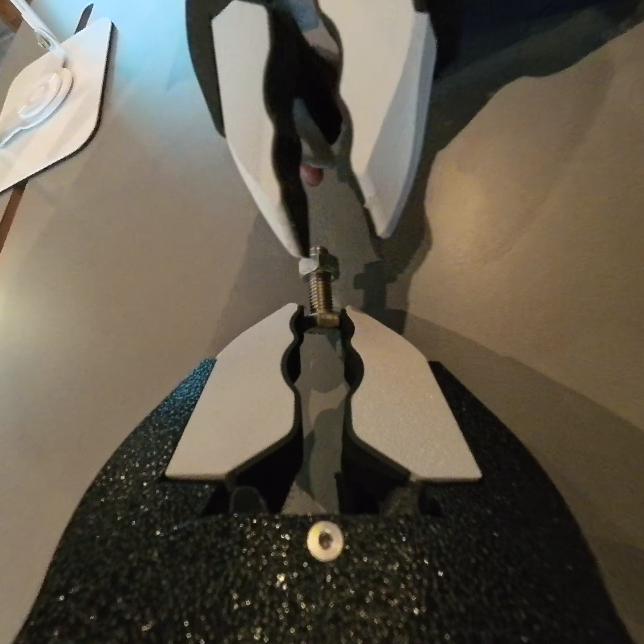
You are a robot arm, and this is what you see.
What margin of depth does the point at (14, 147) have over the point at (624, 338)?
Just about 8.8 in.
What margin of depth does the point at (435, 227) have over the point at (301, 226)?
Just about 1.5 in.
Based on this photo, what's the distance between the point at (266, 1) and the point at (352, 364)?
They're about 5.3 in apart.
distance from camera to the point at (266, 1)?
I'd estimate 4.5 in.
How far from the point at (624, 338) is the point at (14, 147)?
My estimate is 21.2 in.
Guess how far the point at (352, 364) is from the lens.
3.9 in or so.
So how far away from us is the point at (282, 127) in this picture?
Maybe 4.3 in.
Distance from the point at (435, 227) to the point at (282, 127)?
I'd say 3.4 in.
